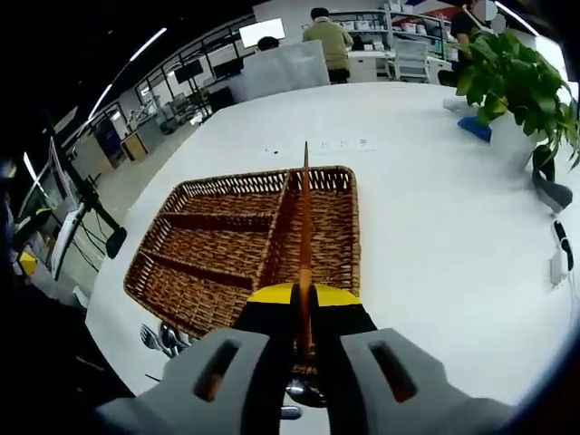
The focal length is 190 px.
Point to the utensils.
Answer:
(163, 340)

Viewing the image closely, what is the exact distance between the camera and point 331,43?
59.78 inches

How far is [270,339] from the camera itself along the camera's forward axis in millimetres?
61

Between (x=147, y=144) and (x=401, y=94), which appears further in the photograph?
(x=147, y=144)

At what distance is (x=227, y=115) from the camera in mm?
790

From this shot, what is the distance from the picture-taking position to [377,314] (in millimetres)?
169

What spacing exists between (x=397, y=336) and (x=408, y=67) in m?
2.78

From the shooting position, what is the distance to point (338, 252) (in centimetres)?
22.9

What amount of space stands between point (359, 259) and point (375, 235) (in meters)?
0.09

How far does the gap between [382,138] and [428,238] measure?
0.28 m

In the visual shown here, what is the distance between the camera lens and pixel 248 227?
26.8cm

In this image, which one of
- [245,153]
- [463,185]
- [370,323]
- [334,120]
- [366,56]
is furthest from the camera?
[366,56]

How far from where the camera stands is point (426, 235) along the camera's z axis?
22.0 centimetres

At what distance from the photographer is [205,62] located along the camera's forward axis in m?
3.72

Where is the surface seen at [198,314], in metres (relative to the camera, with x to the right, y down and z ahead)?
(-0.138, 0.152, 0.200)

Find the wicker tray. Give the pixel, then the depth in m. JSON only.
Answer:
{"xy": [204, 244], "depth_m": 0.281}

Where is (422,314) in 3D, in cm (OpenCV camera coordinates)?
(13.5, 12.5, 15.1)

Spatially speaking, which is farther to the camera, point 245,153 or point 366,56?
point 366,56

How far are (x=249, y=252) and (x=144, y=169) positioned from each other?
4230 mm
